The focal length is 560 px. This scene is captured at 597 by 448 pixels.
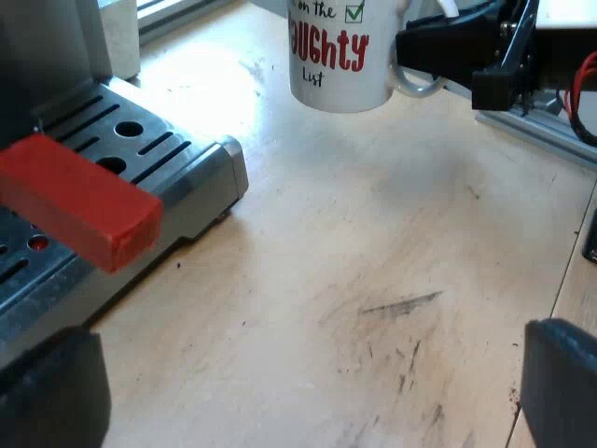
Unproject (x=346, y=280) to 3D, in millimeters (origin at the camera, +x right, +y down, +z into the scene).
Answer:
(29, 31, 410)

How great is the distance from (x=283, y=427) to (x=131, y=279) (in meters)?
0.127

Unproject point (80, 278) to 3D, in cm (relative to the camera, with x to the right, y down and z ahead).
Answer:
(-12.3, 2.2, 31.0)

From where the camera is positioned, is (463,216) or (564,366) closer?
(564,366)

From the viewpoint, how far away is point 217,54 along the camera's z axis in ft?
1.962

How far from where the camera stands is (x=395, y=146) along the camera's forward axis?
0.538 m

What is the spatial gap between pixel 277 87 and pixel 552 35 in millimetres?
314

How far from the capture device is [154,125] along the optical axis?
403mm

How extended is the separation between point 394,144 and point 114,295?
30.7cm

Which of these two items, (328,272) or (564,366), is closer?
(564,366)

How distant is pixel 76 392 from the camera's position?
10.5cm

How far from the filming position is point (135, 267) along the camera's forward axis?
34.6 cm

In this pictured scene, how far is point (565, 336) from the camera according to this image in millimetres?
105

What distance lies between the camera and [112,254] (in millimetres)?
150

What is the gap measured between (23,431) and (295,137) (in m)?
0.451

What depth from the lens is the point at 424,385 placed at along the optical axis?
1.182 feet

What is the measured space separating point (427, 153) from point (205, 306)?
0.905 feet

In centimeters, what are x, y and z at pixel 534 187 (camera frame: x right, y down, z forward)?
(21.2, -4.7, 52.8)

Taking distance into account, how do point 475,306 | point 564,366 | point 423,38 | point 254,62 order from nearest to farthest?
point 564,366 < point 423,38 < point 475,306 < point 254,62

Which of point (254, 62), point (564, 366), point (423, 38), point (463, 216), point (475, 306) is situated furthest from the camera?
point (254, 62)

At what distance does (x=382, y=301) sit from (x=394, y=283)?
0.021 meters

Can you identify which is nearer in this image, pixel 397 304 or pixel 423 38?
pixel 423 38

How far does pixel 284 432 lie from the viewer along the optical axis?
32.3 cm
